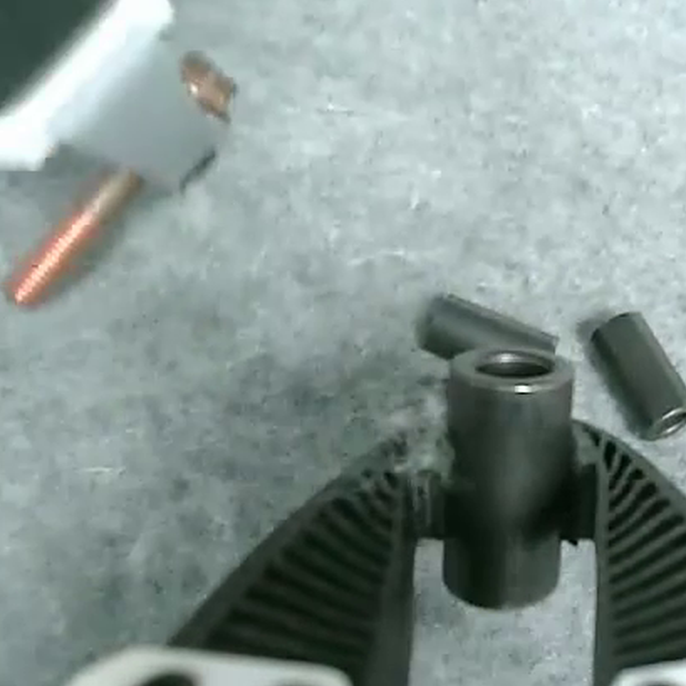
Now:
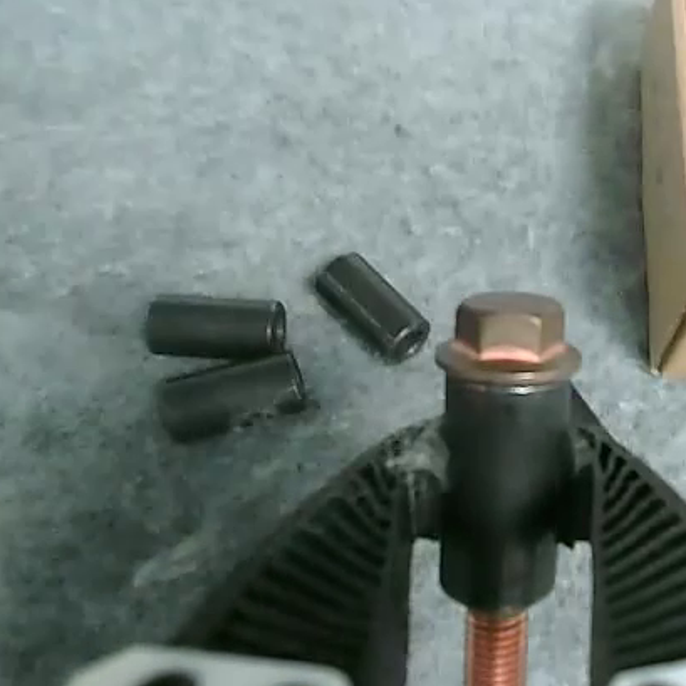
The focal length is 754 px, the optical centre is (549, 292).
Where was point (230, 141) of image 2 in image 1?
[533, 171]
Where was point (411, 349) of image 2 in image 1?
[669, 429]
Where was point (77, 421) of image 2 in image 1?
[339, 390]
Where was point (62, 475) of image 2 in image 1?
[313, 439]
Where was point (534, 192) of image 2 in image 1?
out of view
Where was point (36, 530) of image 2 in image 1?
[273, 486]
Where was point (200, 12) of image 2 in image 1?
[530, 49]
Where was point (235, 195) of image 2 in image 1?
[527, 222]
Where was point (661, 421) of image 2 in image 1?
out of view
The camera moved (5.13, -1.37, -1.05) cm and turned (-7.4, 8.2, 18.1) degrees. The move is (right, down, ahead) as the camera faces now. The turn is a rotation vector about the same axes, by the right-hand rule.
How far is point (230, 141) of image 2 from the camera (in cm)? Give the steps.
Match in image 1: (533, 171)
Lens distortion: small
Without the rotation = (533, 171) rotated by (7.4, -8.2, -18.1) degrees = (369, 96)
Disparity in x = 369 - 230 = 139 px
Pixels from centre = 369 - 549 = -180 px
Depth = (focal length * move right - pixels from centre * move ahead) / disparity = (754 * 5.13 - (-180) * (-1.05)) / 139 = (3868.02 - 189) / 139 = 3679.02 / 139 = 26.5 cm
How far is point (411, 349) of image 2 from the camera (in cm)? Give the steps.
Match in image 1: (669, 429)
Lens distortion: small
Without the rotation = (669, 429) rotated by (7.4, -8.2, -18.1) degrees = (581, 304)
Disparity in x = 581 - 411 = 170 px
Pixels from centre = 581 - 549 = 32 px
Depth = (focal length * move right - pixels from centre * move ahead) / disparity = (754 * 5.13 - 32 * (-1.05)) / 170 = (3868.02 - (-33.6)) / 170 = 3901.62 / 170 = 23.0 cm
